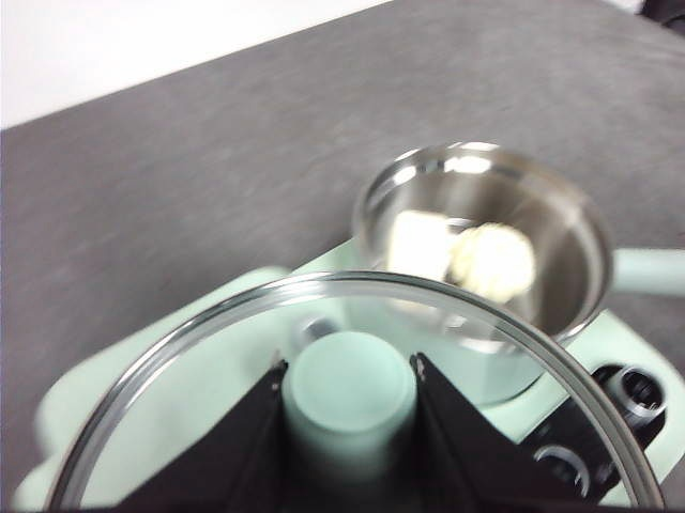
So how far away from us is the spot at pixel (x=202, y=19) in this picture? 593mm
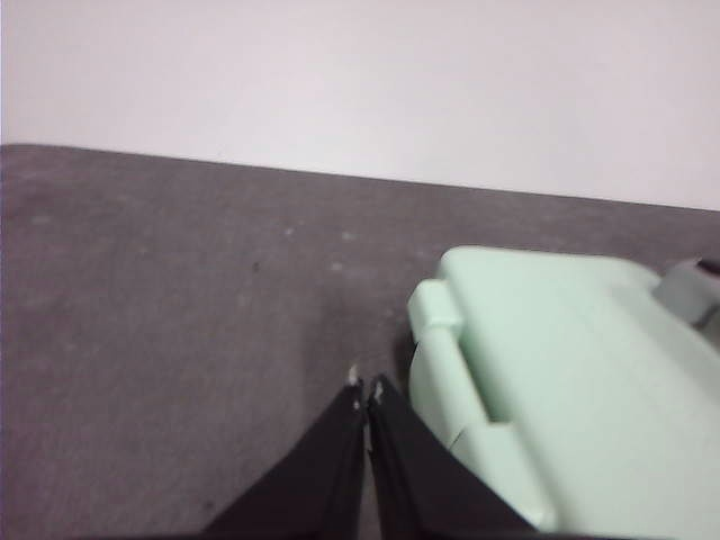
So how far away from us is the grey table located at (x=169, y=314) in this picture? 393mm
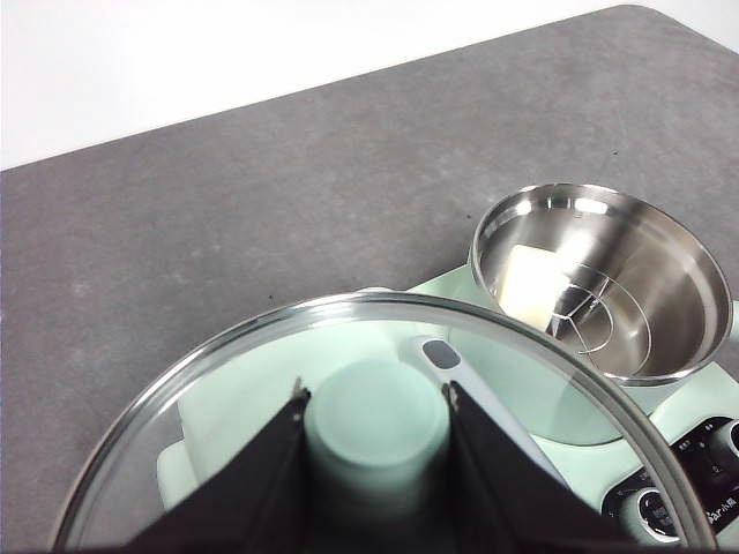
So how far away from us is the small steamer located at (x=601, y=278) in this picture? 396mm
